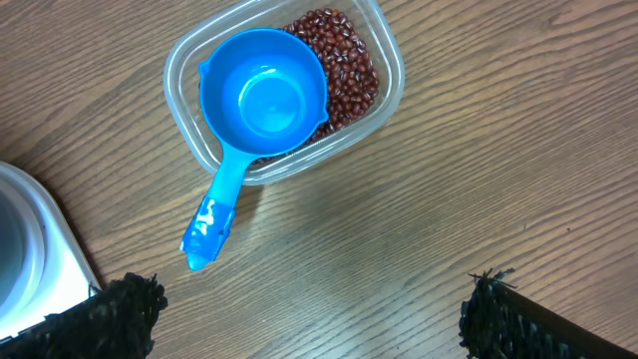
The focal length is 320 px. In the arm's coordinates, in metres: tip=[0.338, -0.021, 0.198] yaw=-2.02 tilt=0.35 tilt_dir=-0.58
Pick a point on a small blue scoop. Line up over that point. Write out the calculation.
Small blue scoop: at (262, 85)
Where the gripper would land: (306, 197)
Offset right in the picture ≈ -0.036 m
Offset up in the picture ≈ 0.096 m
Picture right, in the arm's axes = (cos(yaw), sin(yaw)) = (cos(-2.02), sin(-2.02)) = (-0.434, -0.901)
Picture up, in the arm's axes = (-sin(yaw), cos(yaw)) = (0.901, -0.434)
Move = offset right × picture right + offset up × picture up = -0.036 × (-0.434, -0.901) + 0.096 × (0.901, -0.434) = (0.102, -0.009) m
New position = tip + move = (0.338, -0.021) + (0.102, -0.009) = (0.440, -0.030) m
Distance to move = √(0.102² + (-0.009)²) = 0.102 m
Lined up before the move (within 0.02 m)? 0.102 ≥ 0.02, so no
